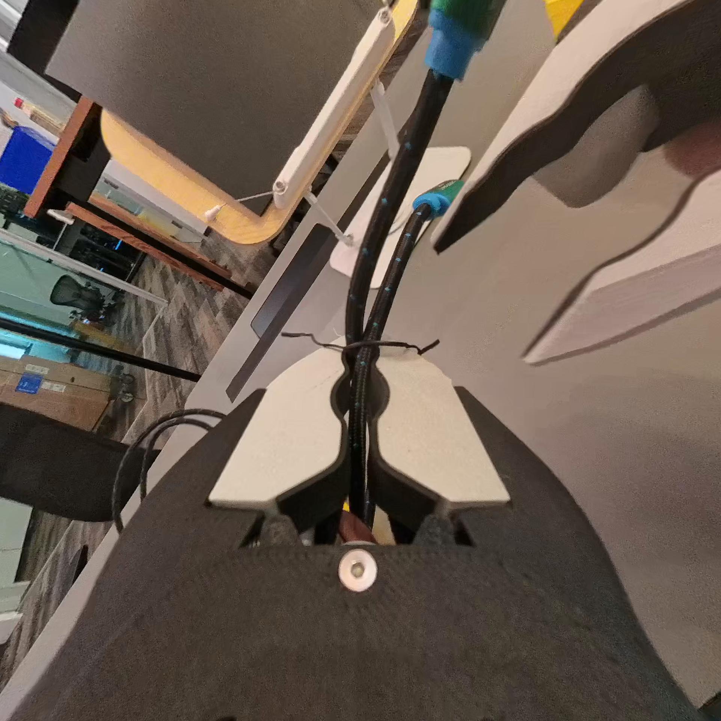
In this image, the depth of pixel 193,30 is roughly 0.322 m.
Comparing pixel 696,671 with pixel 155,340, the nearer to the camera is pixel 696,671.
Measured in 3D, the distance from pixel 343,178 to pixel 193,30 is 0.318 m.
The vector from pixel 696,671 to pixel 155,340 has a length of 4.247 m.
Looking through the camera, pixel 343,178 is about 0.604 m away.
